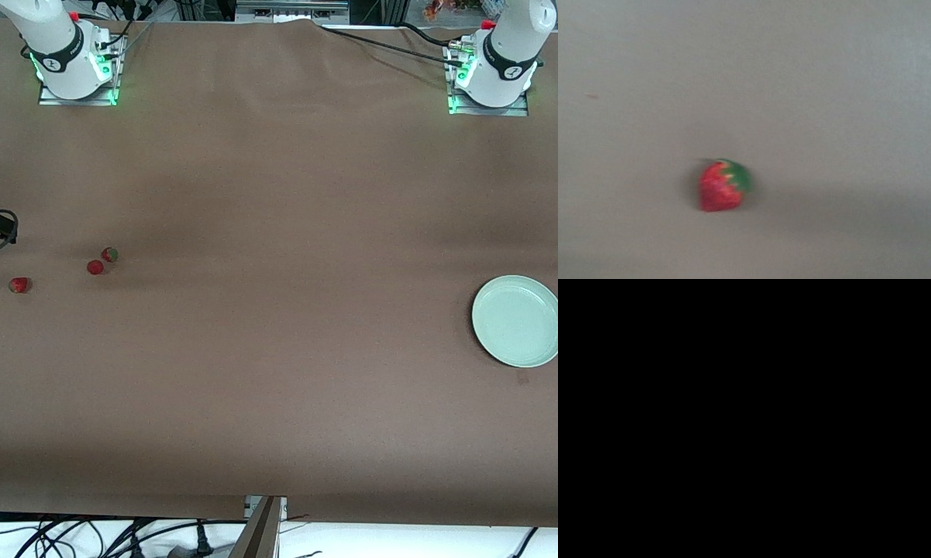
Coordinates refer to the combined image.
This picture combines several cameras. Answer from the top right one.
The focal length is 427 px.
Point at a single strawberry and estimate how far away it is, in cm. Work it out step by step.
Position in the image: (722, 184)
Edges: (725, 160), (725, 210)
Size in the image = 210 - 160 = 50 px
Physical size ~ 3.2 cm
Distance from the camera = focal length * physical size / size in the image = 427 * 3.2 / 50 = 27.3 cm
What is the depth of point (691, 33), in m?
0.264
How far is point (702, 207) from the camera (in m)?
0.285
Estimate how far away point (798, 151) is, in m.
0.285
